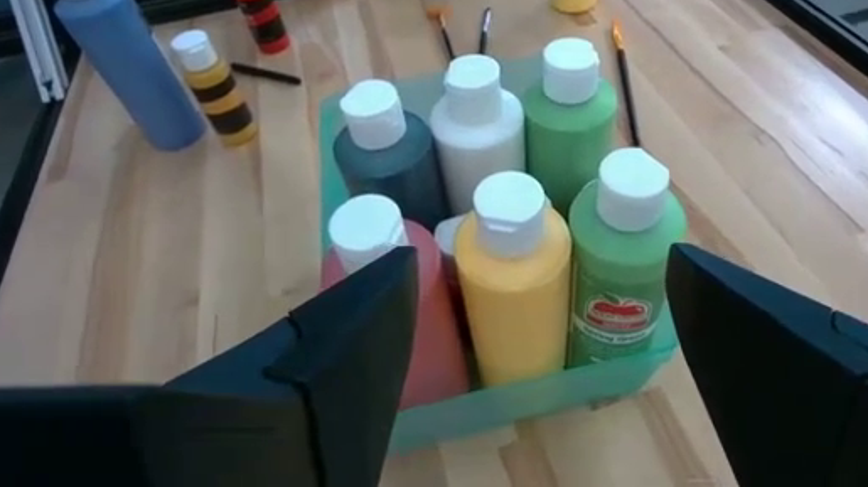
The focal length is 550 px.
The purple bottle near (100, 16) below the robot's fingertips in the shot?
No.
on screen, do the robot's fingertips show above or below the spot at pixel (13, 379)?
In the 2D image, the robot's fingertips are above the spot at pixel (13, 379).
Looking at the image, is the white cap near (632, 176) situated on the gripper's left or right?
I'm going with right.
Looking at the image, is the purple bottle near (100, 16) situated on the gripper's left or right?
I'm going with left.
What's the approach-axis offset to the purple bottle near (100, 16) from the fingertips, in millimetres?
Around 307 mm to go.
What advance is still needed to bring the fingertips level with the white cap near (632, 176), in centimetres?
10.4 cm more.
